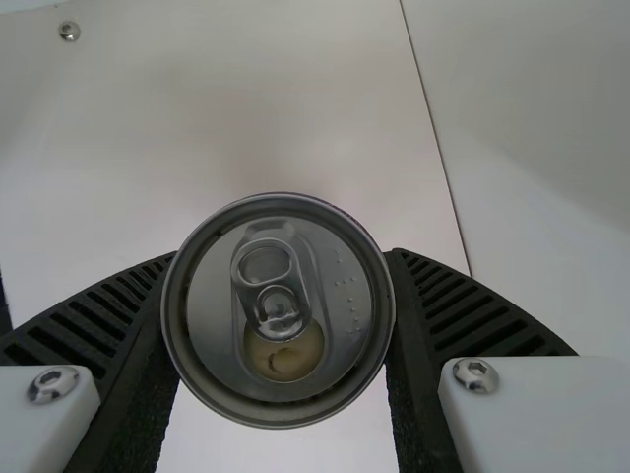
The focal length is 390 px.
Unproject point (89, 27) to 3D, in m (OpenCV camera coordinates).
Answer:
(-0.150, -0.138, 0.254)

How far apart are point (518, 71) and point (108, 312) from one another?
293 mm

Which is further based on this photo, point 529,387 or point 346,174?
point 346,174

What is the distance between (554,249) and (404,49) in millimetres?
173

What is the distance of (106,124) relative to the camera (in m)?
0.252

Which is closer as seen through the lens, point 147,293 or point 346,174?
point 147,293

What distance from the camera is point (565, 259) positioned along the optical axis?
0.265m

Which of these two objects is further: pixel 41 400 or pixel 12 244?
pixel 12 244

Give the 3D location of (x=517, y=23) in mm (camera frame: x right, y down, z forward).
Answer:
(142, -150, 269)

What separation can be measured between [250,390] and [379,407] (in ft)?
0.635

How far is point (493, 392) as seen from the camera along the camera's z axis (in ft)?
0.202

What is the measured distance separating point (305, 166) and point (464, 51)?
0.447ft

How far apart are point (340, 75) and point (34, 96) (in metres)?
0.201

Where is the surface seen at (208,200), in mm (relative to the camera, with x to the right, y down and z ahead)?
(-71, -23, 254)

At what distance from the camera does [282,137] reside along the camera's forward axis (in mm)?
258

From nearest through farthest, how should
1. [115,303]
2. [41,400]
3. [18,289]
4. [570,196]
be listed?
[41,400]
[115,303]
[18,289]
[570,196]

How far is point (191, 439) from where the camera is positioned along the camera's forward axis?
0.809ft

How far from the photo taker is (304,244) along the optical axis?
0.091m

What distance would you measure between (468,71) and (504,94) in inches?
1.18

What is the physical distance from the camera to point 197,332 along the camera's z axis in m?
0.089

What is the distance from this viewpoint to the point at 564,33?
27.1 cm

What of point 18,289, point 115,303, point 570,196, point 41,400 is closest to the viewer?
point 41,400

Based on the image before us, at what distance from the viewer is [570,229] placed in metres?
0.266
